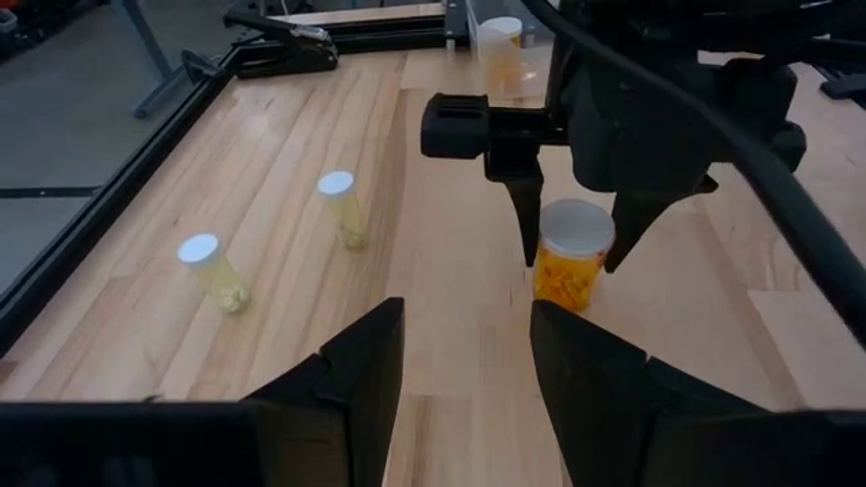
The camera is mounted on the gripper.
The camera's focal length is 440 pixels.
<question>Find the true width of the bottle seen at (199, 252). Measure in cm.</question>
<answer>2 centimetres</answer>
